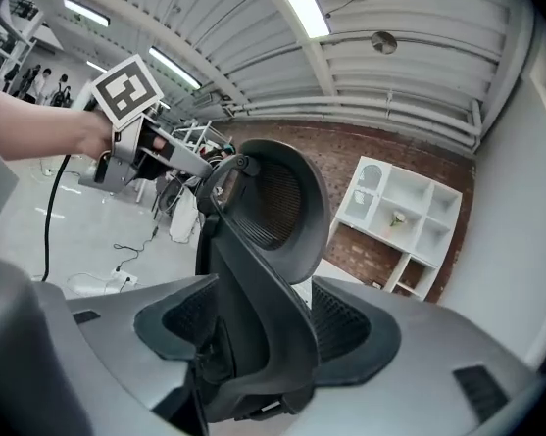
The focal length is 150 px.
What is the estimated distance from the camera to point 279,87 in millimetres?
1900

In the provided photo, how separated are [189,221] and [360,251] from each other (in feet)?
6.818

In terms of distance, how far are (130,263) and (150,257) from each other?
9.74 inches

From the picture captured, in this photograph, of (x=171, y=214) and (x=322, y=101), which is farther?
(x=171, y=214)

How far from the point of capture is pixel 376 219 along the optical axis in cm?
118.9

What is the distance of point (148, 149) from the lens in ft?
0.477

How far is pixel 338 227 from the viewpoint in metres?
1.547

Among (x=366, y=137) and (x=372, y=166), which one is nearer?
(x=372, y=166)

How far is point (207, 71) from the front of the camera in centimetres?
175.7

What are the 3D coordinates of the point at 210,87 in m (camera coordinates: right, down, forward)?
(-1.387, -2.947, 2.444)

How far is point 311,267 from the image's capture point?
0.640 ft

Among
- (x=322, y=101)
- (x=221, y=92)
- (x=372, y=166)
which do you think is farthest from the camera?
(x=221, y=92)

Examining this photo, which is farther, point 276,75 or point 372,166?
point 276,75

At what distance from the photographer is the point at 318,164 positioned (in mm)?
1811

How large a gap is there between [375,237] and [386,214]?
234mm

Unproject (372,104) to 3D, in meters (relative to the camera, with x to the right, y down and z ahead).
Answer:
(1.060, -1.146, 1.136)

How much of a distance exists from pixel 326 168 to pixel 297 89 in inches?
54.26

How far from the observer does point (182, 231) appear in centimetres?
186.1

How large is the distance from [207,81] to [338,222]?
370.7cm

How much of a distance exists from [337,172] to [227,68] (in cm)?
257.6

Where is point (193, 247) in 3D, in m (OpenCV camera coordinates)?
(-1.151, 0.448, 1.984)

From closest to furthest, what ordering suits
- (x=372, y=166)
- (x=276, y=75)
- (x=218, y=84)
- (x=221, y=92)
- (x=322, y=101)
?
(x=372, y=166)
(x=322, y=101)
(x=276, y=75)
(x=218, y=84)
(x=221, y=92)

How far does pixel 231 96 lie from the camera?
7.702 feet
